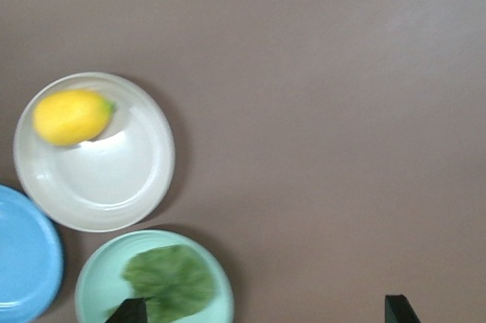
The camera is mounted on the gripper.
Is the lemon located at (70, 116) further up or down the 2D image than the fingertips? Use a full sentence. In the 2D image, the lemon located at (70, 116) appears further up.
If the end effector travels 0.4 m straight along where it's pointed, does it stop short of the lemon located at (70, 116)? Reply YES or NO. NO
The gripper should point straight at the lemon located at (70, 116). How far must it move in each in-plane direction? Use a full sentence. The lateral and vertical move bringing the gripper in line with the lemon located at (70, 116) is 0.242 m left and 0.069 m up.
